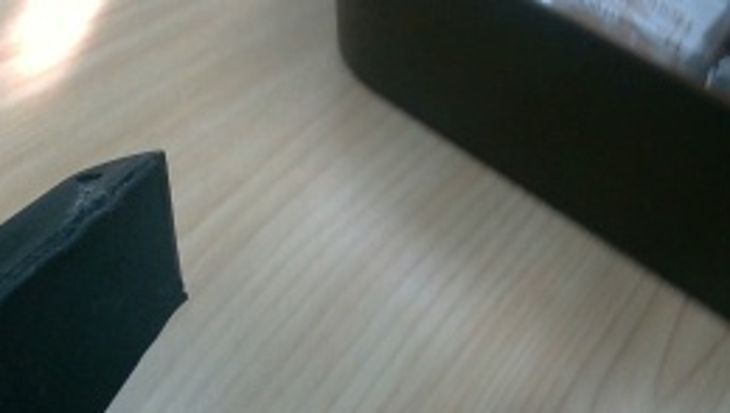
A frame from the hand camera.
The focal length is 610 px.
**Question:** Going by depth from the camera, is the spot at pixel 181,125 the nearer one relative to the spot at pixel 346,327?
A. Yes
B. No
**Answer:** B. No

**Question:** From the camera's point of view, is the spot at pixel 405,9 more than 300 mm away?
A. No
B. Yes
**Answer:** A. No

**Question:** Depth check: is the spot at pixel 562,167 in front of the spot at pixel 661,150 from the camera's point of view?
A. No
B. Yes
**Answer:** A. No

